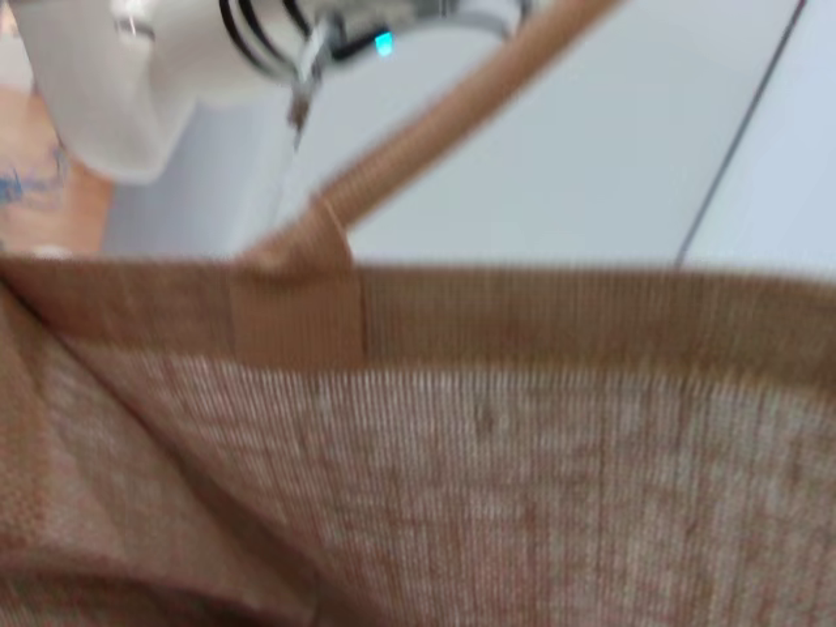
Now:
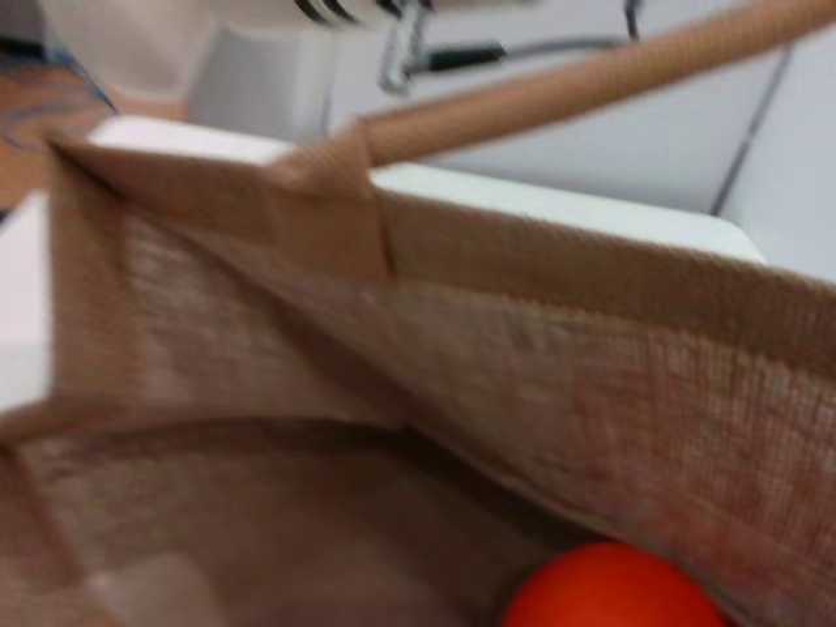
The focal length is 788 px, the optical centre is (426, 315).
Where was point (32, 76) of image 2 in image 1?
out of view
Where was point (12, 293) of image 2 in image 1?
out of view
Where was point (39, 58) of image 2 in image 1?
out of view
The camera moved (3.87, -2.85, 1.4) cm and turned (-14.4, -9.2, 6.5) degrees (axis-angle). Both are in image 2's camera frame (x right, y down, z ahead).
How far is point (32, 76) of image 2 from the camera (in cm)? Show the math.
In image 1: out of view, so can't triangulate
Estimated depth ≈ 247.2 cm
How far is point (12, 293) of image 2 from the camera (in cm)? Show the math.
In image 1: out of view, so can't triangulate
Estimated depth ≈ 45.4 cm
